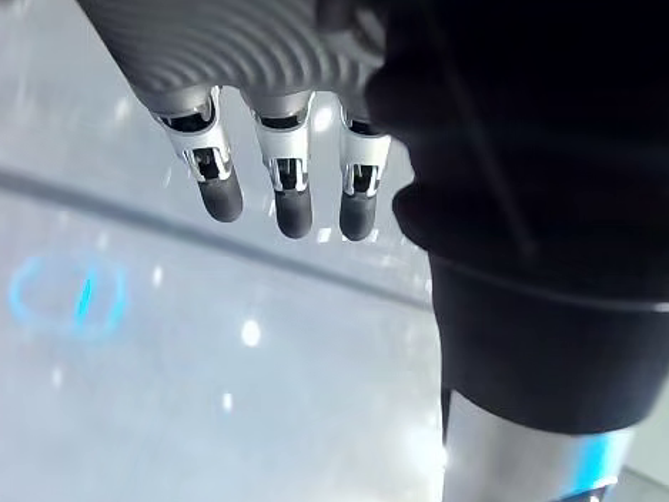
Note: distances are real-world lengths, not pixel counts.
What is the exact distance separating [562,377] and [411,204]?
0.113ft

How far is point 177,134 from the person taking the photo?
120 mm

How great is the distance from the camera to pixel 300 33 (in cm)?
7.3

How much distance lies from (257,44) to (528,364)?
0.223 feet

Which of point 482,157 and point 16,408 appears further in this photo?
point 16,408

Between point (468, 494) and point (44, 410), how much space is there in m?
0.180

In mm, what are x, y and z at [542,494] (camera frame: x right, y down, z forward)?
(36, 42, 68)

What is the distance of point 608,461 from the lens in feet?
0.215

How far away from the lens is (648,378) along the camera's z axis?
0.058 m

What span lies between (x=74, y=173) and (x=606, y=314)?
0.194m

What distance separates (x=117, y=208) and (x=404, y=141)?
167 mm

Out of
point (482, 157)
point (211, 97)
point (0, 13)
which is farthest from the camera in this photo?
point (0, 13)

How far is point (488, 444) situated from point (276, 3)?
0.077m

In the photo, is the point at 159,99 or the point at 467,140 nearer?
the point at 467,140

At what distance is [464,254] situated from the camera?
0.196 ft

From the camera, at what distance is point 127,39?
0.260 ft

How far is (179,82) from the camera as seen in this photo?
91mm

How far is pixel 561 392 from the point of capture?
0.197 ft

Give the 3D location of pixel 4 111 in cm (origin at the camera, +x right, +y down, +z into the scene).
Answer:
(-11.5, -4.8, 16.9)

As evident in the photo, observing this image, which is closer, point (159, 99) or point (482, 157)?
point (482, 157)

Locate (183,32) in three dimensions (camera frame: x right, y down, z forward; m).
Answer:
(-0.024, -0.035, 0.077)

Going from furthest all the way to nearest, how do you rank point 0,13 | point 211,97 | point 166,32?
point 0,13, point 211,97, point 166,32

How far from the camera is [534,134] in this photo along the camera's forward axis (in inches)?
1.99
